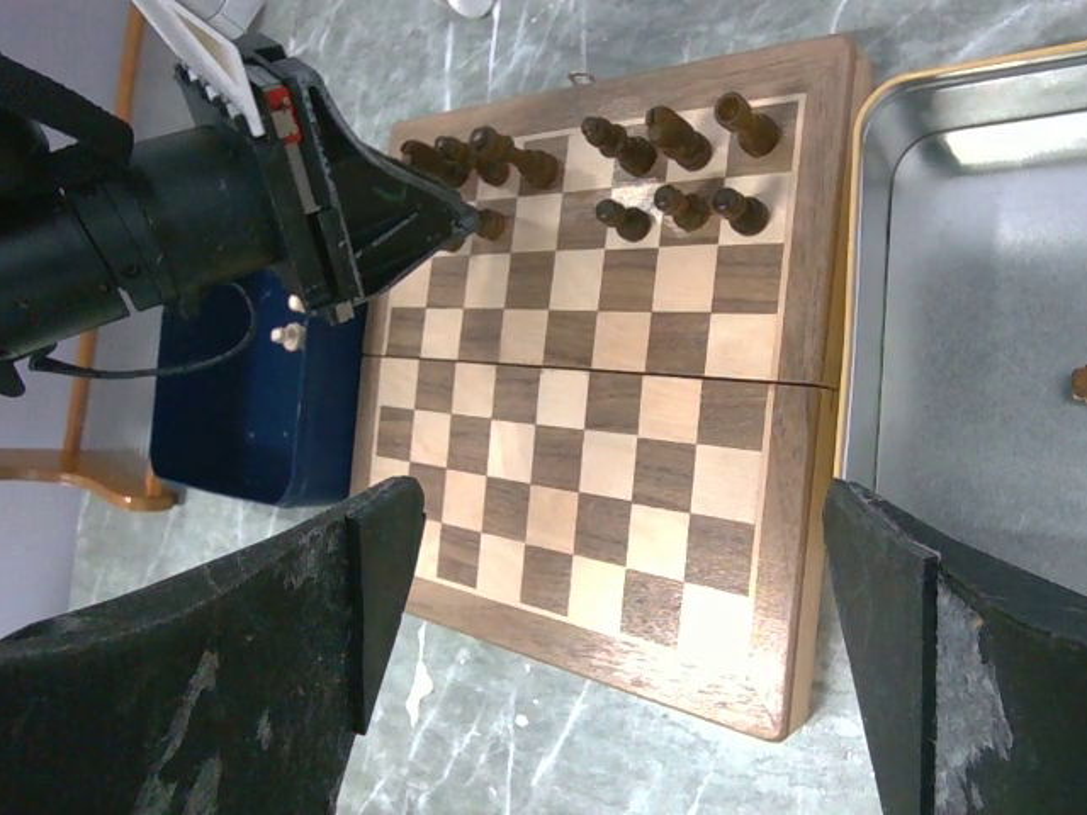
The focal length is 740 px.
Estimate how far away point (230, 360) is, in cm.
56.1
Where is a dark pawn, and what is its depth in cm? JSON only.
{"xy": [744, 211], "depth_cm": 29.6}
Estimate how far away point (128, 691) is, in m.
0.067
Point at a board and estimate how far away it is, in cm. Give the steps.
Pixel: (598, 374)
Opposite edges: (573, 669), (629, 78)
Span in pixels = sqrt((629 - 573)^2 + (669 - 78)^2) = 594 px
Physical span: about 28.4 cm
Depth = focal length * physical span / span in pixels = 740 * 28.4 / 594 = 35.4 cm
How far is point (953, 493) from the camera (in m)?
0.283
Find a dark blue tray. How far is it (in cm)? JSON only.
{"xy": [253, 420], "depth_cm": 55.1}
